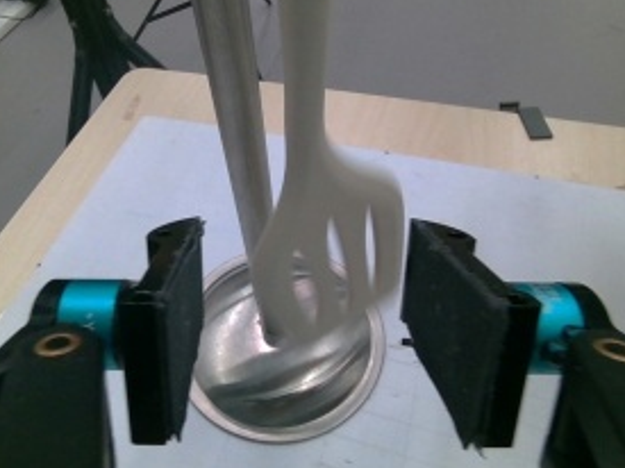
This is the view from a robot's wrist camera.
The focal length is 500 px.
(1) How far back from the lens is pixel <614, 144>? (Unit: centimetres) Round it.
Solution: 49
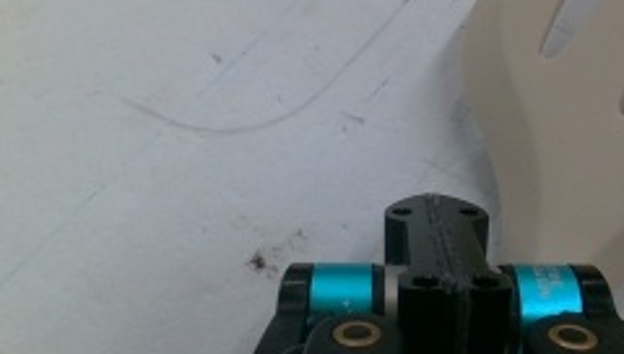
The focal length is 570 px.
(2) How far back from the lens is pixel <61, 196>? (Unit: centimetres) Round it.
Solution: 13
